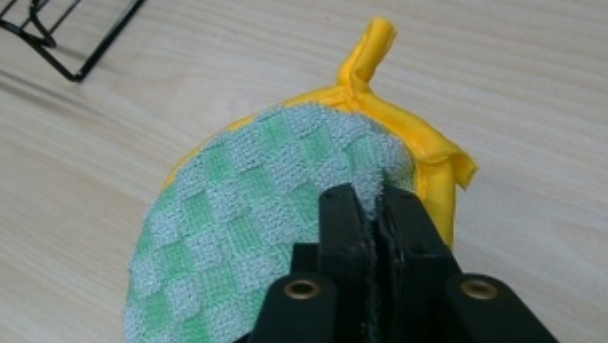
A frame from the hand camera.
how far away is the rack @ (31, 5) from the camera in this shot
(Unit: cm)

Approximately 28.1 cm

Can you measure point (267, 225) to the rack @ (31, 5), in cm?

Approximately 25.4 cm

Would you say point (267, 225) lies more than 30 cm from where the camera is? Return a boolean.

False

